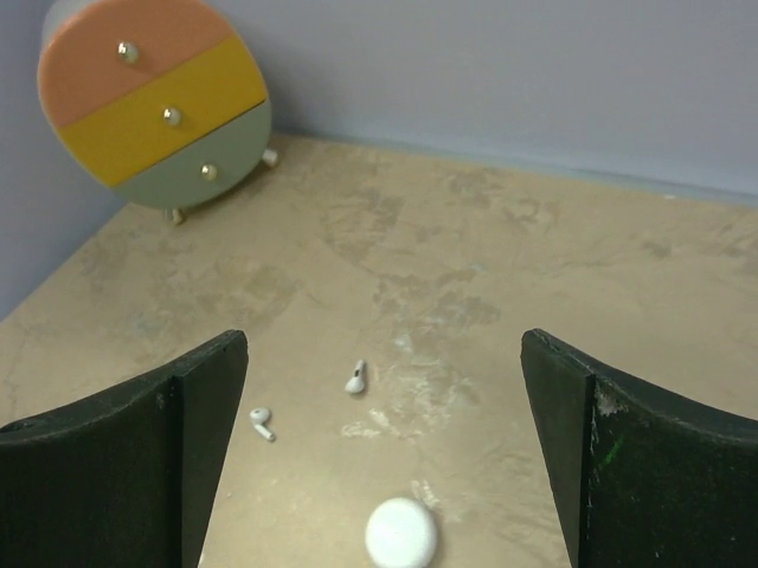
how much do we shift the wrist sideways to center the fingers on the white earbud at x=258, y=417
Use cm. 11.1 cm to the left, approximately.
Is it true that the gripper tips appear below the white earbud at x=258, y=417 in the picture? No.
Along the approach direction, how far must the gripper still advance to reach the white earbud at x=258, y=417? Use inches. 3.4 in forward.
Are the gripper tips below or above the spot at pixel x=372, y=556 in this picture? The gripper tips appear above the spot at pixel x=372, y=556 in the picture.
